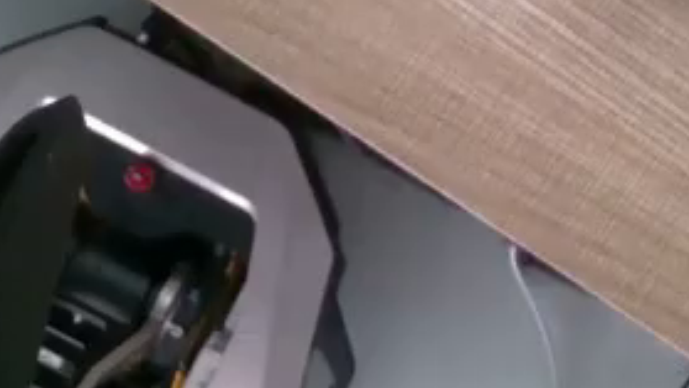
Question: Need the closer of point (396,381) and point (554,97) to the camera. Answer in JSON.
Answer: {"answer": "point (554,97)"}

Question: Does point (670,240) fall at a range of less than 20 centimeters from the camera? Answer in JSON.
Answer: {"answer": false}

Question: Judging by depth only, is point (677,174) nearer to the viewer than point (263,334)? Answer in JSON.
Answer: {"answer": true}

Question: Depth to point (485,282), please. Measure in centimeters. Answer in JSON.
Answer: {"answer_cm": 113}

Question: Is point (579,194) at less than 25 centimeters from the camera? Answer in JSON.
Answer: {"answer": false}

Question: From point (554,97), how far is point (670,240), in centimeters? Answer in JSON.
Answer: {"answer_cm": 7}

Question: Can you measure point (677,174) to point (263,334), in centimeters? Answer in JSON.
Answer: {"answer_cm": 64}

